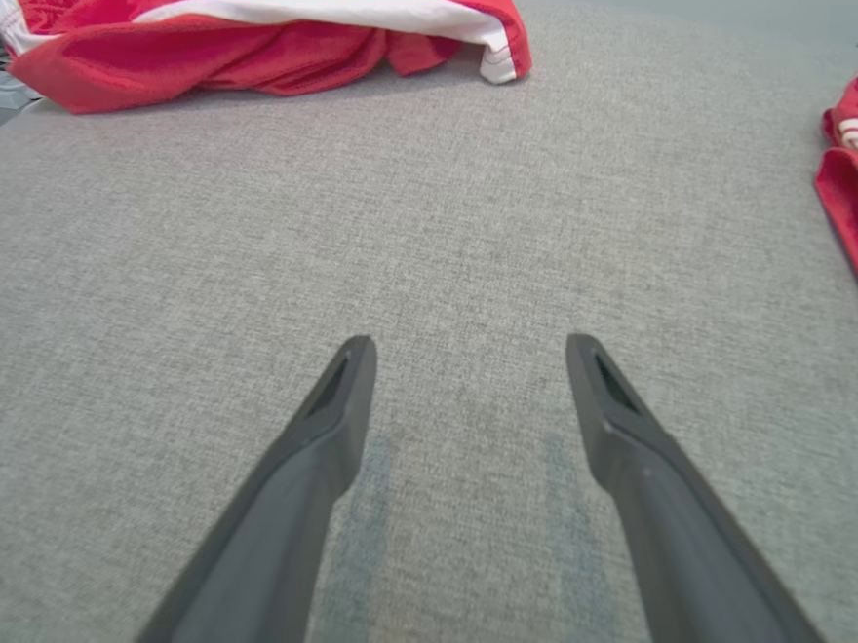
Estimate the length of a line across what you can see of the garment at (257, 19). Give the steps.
Physical span ≈ 24.2 cm
Edges: (2, 38), (511, 1)
Span in the image = √((511 - 2)² + (38 - 1)²) = 510 px
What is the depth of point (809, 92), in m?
0.25
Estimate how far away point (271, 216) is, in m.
0.17
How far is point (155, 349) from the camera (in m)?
0.14
